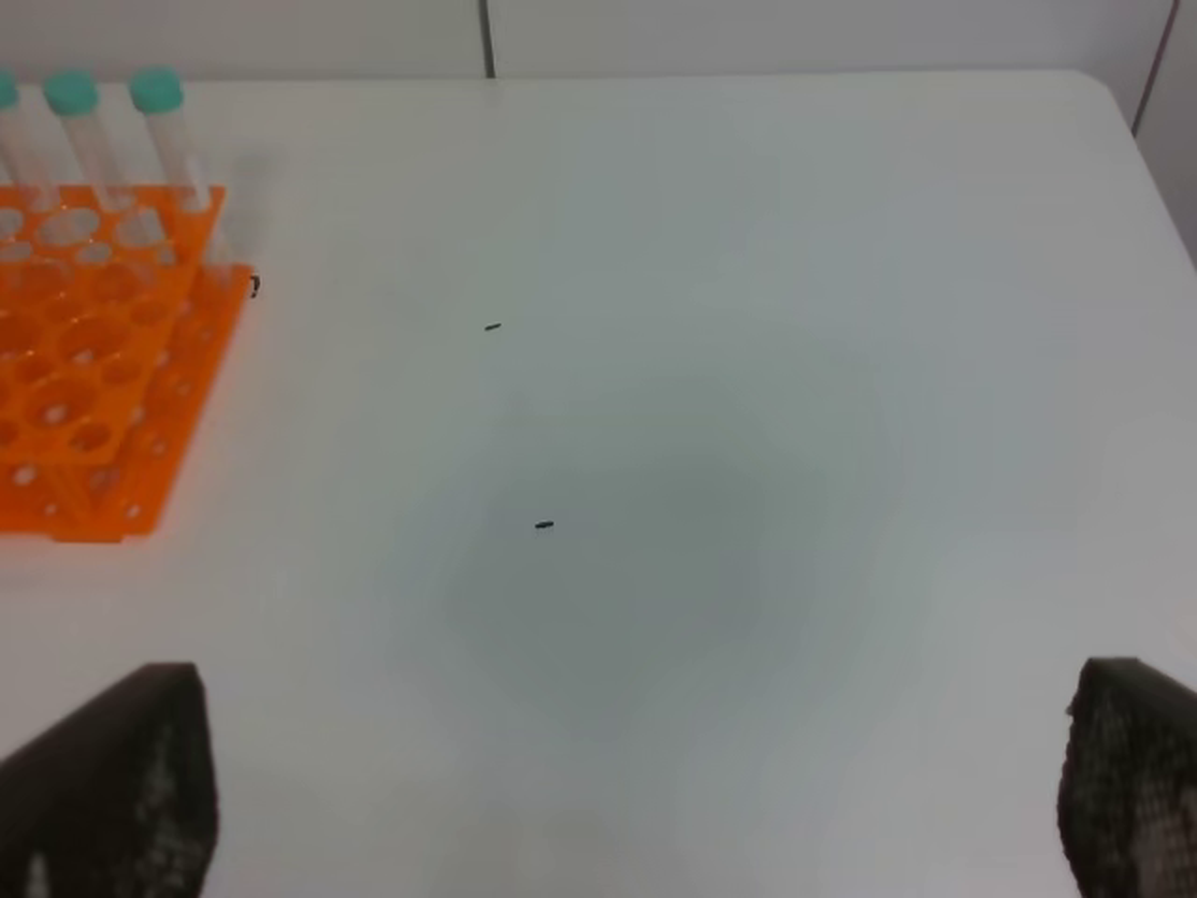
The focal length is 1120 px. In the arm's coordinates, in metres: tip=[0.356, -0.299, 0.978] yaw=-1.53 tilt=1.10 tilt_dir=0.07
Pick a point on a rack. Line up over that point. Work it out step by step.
Rack: at (94, 356)
Where the gripper would land: below the image
Offset right in the image ≈ -0.225 m
Offset up in the image ≈ 0.288 m
Image right, in the arm's axes = (cos(yaw), sin(yaw)) = (cos(-1.53), sin(-1.53)) = (0.041, -0.999)
Image up, in the arm's axes = (-sin(yaw), cos(yaw)) = (0.999, 0.041)
Move = offset right · image right + offset up · image up = -0.225 · (0.041, -0.999) + 0.288 · (0.999, 0.041) = (0.278, 0.237) m
New position = tip + move = (0.356, -0.299) + (0.278, 0.237) = (0.634, -0.062) m
Length of the move = √(0.278² + 0.237²) = 0.365 m
Lined up before the move (within 0.02 m)? 0.365 ≥ 0.02, so no
